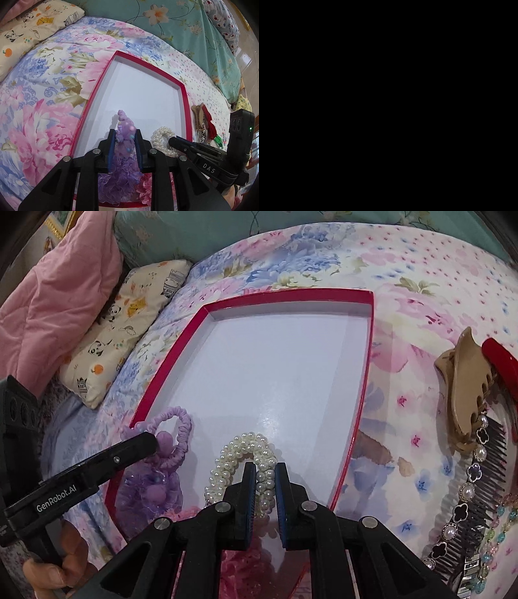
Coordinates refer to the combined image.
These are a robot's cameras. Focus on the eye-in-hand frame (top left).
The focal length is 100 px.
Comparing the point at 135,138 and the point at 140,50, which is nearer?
the point at 135,138

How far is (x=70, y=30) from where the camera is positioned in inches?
9.68

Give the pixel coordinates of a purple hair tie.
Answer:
[126,130]

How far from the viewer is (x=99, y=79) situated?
156 mm

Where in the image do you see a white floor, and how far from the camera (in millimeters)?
(153, 101), 212 millimeters

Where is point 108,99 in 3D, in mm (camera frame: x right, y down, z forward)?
(-28, -13, 175)

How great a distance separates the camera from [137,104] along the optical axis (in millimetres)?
192

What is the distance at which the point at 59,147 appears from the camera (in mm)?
109

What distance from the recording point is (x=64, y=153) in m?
0.11

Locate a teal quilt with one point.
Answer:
[194, 32]

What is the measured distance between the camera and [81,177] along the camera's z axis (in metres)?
0.05

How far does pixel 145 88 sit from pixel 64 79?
172 millimetres

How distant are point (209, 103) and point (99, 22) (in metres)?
0.60

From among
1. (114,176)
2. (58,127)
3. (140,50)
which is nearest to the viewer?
(114,176)

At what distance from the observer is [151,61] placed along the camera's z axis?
0.950ft

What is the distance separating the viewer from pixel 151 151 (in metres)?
0.08

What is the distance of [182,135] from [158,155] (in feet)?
0.55

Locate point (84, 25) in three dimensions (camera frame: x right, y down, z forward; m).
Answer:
(-0.155, -0.312, 0.271)

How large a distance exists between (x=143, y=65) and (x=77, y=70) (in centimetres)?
15.8

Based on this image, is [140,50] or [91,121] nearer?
[91,121]

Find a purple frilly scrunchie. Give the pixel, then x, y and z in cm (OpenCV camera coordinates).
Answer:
(116, 183), at (-0.9, 9.1, 9.2)
